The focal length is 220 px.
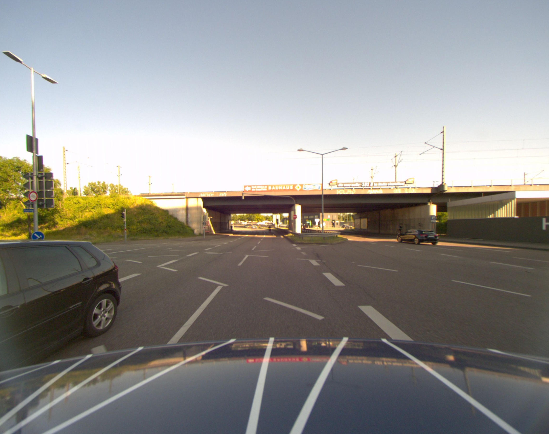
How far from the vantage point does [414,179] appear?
31.6 metres

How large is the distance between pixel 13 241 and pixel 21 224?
9275 millimetres

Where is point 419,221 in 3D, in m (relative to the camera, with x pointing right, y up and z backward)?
(22.70, -0.75, -34.47)

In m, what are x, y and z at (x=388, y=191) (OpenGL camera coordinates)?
(16.50, 3.57, -32.11)

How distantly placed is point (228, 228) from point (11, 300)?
5726 centimetres

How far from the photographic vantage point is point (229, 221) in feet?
197

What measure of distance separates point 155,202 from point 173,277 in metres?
33.6

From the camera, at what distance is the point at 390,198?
3406 centimetres

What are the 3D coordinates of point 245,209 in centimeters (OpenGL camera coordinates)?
(-651, 152, -4826)

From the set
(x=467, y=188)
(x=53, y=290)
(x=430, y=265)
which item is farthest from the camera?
(x=467, y=188)

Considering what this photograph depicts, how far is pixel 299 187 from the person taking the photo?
3352 centimetres

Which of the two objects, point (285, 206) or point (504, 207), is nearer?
point (504, 207)

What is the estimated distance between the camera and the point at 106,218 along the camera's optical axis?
29.2 metres

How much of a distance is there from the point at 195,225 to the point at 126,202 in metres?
10.5

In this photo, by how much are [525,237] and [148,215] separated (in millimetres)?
43205

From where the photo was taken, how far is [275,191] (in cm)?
3387

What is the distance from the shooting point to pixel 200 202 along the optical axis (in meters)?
35.4

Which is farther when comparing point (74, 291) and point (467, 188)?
point (467, 188)

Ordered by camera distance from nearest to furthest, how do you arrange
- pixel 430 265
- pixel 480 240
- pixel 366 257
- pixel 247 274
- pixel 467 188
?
pixel 247 274 → pixel 430 265 → pixel 366 257 → pixel 480 240 → pixel 467 188

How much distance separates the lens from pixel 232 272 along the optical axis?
7.90 metres

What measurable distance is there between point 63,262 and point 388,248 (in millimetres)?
18573

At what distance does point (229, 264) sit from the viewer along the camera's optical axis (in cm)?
961
